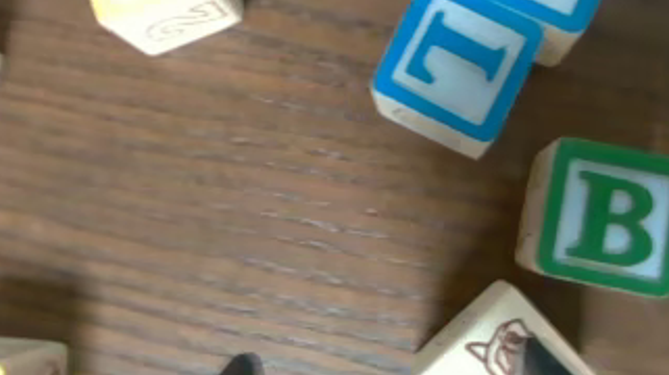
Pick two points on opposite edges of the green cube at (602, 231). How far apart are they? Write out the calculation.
Real span ≈ 2.9 cm
Edge pixels: (592, 283), (619, 148)
Apparent span = √((619 - 592)² + (283 - 148)²) = 138 px
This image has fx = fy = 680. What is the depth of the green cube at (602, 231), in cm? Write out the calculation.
Distance = focal length · real span / apparent span = 680 · 2.9 / 138 = 14.3 cm
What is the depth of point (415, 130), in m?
0.17
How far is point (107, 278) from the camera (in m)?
0.18
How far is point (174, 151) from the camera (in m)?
0.18
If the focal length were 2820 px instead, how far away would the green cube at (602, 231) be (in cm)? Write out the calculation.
Distance = focal length · real span / apparent span = 2820 · 2.9 / 138 = 59.3 cm
